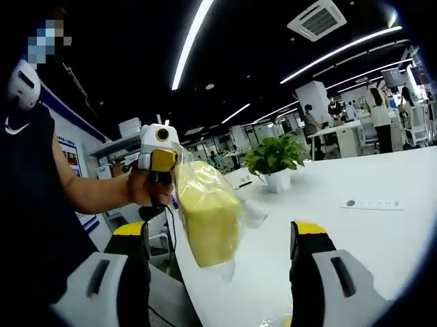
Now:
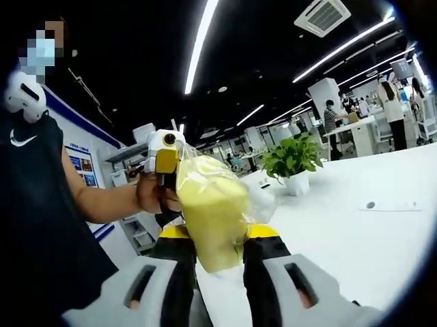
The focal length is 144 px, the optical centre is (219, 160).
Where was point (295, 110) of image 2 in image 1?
[281, 110]
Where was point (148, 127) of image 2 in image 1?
[134, 122]
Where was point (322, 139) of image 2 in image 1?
[307, 141]
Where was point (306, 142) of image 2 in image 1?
[289, 141]
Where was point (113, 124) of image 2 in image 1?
[98, 117]
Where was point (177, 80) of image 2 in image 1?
[165, 75]
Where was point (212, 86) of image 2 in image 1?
[199, 83]
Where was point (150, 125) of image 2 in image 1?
[136, 120]
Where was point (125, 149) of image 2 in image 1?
[110, 143]
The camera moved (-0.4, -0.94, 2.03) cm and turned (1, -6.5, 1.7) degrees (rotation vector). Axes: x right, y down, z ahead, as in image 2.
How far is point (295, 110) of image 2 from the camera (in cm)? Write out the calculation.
Match in image 1: (281, 110)
Lens distortion: too large to triangulate
Estimated depth ≈ 527.8 cm
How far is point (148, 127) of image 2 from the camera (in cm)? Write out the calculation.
Match in image 1: (134, 122)
Lens distortion: too large to triangulate
Estimated depth ≈ 232.8 cm
